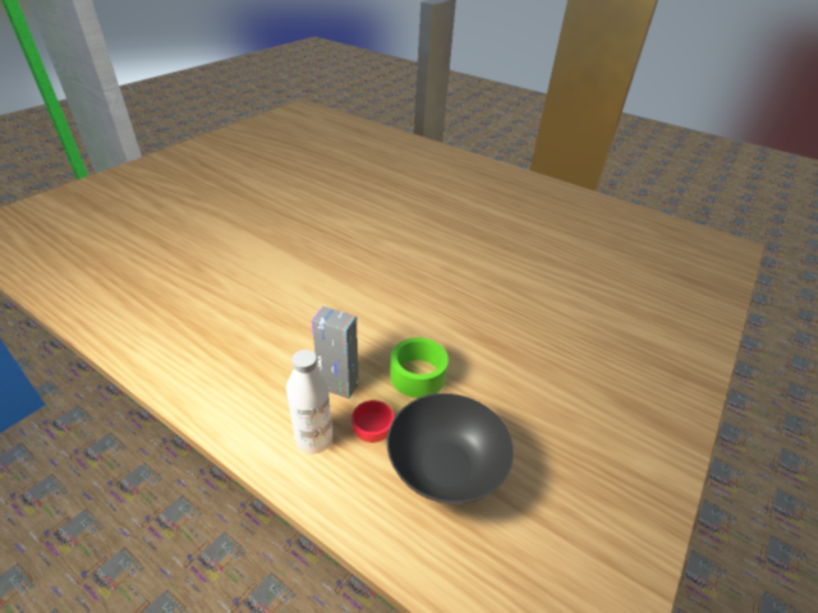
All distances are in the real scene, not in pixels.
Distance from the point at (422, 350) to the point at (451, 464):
21 cm
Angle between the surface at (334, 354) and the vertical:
0°
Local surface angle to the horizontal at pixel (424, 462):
3°
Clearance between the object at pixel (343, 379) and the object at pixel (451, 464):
10 cm
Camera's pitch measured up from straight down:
49°
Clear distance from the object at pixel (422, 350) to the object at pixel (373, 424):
5 cm
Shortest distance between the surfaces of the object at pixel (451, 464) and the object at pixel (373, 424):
2 cm
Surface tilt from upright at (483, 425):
33°
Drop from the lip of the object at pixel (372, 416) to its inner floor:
2 cm
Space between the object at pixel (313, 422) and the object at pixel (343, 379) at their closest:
6 cm
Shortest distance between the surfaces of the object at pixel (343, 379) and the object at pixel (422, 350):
5 cm
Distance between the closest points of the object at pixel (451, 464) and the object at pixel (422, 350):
4 cm
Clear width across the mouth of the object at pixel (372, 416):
6 cm
